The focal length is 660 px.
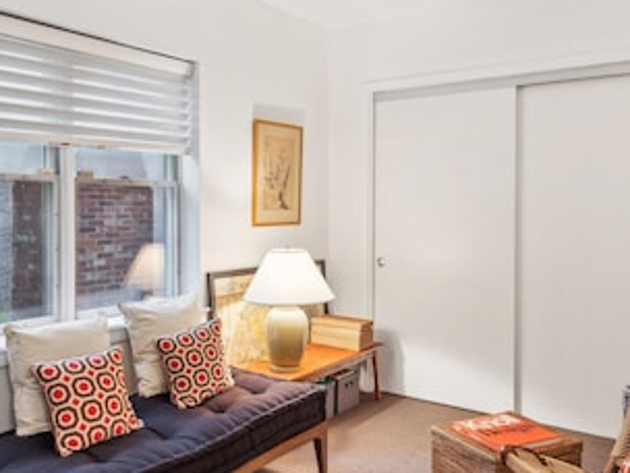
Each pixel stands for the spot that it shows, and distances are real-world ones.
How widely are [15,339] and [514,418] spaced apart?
7.20 feet

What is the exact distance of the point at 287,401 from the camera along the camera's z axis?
2.91 metres

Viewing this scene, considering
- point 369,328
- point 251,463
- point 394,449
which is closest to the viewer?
point 251,463

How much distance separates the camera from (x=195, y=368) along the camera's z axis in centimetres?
291

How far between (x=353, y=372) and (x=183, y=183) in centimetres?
159

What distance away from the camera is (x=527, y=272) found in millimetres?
4037

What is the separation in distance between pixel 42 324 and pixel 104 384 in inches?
22.2

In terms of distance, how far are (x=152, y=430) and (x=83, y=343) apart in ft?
1.47

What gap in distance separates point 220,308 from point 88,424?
1.34 m

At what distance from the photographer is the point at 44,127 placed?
2769 mm

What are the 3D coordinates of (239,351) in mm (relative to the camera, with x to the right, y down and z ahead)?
(-444, 658, 3768)

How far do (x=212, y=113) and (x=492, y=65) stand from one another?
5.67 ft

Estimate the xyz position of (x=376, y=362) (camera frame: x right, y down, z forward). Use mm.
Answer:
(380, 806, 4327)

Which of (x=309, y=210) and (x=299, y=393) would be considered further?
(x=309, y=210)

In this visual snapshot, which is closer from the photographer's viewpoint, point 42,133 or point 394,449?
point 42,133

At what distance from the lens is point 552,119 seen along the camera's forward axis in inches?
155

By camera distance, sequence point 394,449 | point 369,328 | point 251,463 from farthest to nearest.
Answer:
point 369,328 > point 394,449 > point 251,463

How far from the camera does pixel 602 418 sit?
12.6ft

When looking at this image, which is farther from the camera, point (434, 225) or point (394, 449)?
point (434, 225)

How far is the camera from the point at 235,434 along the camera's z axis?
8.43 feet

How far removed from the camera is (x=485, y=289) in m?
4.14

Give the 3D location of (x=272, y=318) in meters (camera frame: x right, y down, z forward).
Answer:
(-0.24, 0.45, 3.62)

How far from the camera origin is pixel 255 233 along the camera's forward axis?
3.98 m
